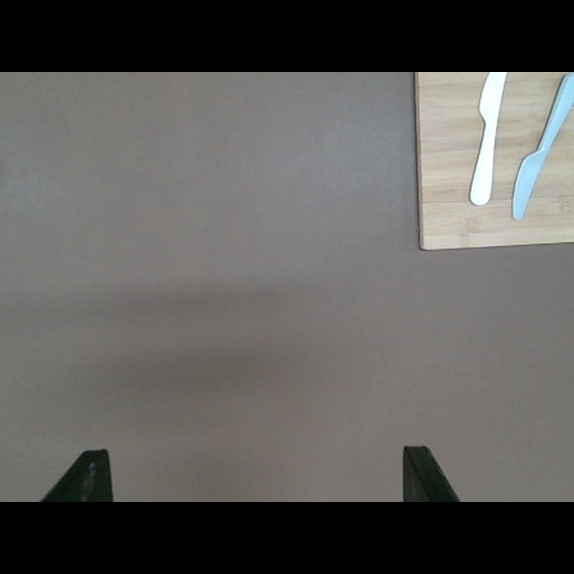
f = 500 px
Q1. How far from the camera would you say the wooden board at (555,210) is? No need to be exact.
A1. 57 centimetres

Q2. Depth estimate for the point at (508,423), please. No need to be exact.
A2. 62 centimetres

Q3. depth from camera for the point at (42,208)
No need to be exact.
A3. 60 centimetres

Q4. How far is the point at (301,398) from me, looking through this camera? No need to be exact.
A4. 63 centimetres

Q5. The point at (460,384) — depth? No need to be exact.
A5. 62 centimetres

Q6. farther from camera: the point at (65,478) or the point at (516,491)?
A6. the point at (516,491)

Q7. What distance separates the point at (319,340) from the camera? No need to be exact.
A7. 61 centimetres

